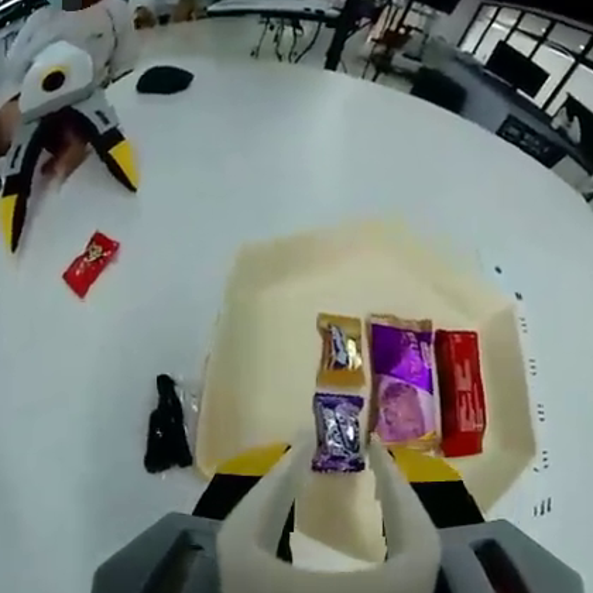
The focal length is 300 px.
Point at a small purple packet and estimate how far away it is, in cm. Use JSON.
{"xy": [336, 412], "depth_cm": 15.1}
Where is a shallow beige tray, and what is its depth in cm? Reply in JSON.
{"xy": [367, 268], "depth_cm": 21.0}
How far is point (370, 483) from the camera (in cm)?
14.3
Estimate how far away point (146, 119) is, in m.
0.253
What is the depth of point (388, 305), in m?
0.201
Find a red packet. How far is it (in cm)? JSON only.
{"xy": [462, 396], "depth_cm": 16.7}
